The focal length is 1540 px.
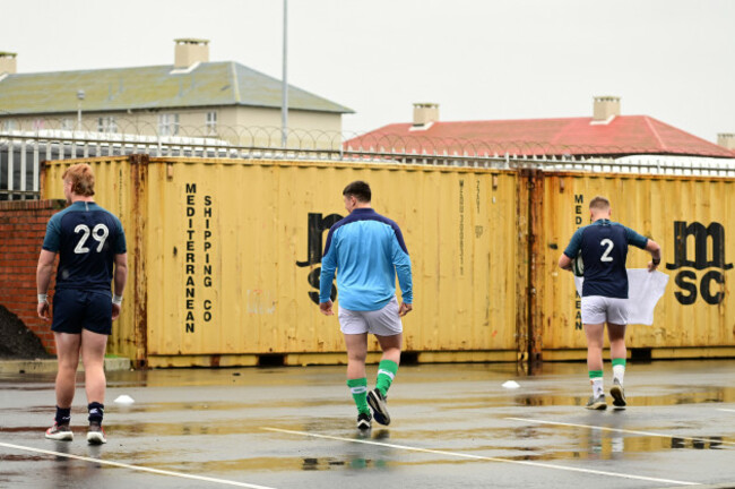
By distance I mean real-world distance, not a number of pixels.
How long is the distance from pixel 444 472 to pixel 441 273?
1075 cm

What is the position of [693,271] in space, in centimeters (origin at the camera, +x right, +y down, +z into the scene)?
(463, 38, 2189)

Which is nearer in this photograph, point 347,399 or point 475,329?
point 347,399

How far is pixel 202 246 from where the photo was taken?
62.1ft

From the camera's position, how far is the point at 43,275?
10.8 meters

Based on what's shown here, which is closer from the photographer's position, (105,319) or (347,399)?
(105,319)

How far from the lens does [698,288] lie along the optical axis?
21.9 meters

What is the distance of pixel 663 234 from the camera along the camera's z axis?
70.6 feet

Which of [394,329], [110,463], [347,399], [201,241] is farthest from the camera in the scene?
[201,241]

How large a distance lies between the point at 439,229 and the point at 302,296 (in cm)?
210

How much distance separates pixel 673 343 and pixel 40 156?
30.1 feet

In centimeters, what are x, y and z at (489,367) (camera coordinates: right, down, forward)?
(156, 157, 1977)

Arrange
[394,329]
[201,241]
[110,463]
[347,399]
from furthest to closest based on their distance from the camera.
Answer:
[201,241]
[347,399]
[394,329]
[110,463]

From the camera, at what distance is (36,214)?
18.8 meters

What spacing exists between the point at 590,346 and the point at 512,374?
454cm

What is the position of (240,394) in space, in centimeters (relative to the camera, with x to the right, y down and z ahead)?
(-126, 148, 1521)

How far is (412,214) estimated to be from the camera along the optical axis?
20.0 metres

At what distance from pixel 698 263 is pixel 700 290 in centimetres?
39

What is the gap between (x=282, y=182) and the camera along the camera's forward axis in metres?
19.4

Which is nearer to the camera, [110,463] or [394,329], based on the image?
[110,463]

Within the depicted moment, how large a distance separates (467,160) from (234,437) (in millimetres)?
10571

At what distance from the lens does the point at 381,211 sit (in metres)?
19.7

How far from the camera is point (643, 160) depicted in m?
31.7
